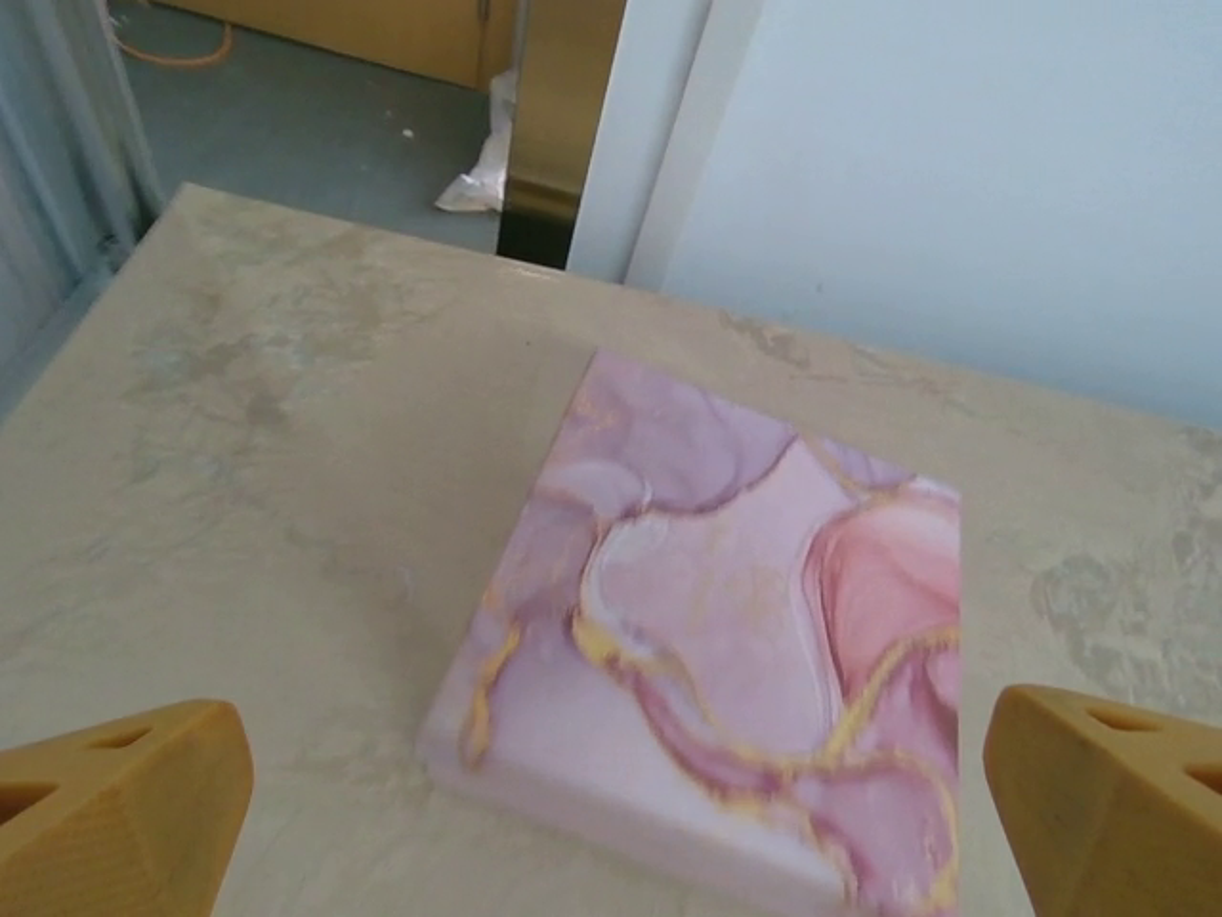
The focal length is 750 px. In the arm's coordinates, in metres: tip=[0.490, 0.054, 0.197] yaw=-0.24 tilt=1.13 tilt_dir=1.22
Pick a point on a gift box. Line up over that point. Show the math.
Gift box: pixel (726, 669)
Where the gripper would land: (481, 906)
Error right in the image ~ 0.060 m
Error up in the image ~ 0.055 m
Image right, in the arm's axes = (cos(yaw), sin(yaw)) = (cos(-0.24), sin(-0.24)) = (0.971, -0.238)
Image up, in the arm's axes = (-sin(yaw), cos(yaw)) = (0.238, 0.971)
Move = error right * image right + error up * image up = 0.060 * (0.971, -0.238) + 0.055 * (0.238, 0.971) = (0.071, 0.039) m
Goal = tip + move = (0.490, 0.054) + (0.071, 0.039) = (0.561, 0.093) m
Length of the move = sqrt(0.071**2 + 0.039**2) = 0.081 m
Already lined up (within 0.02 m)? 0.081 >= 0.02, so no
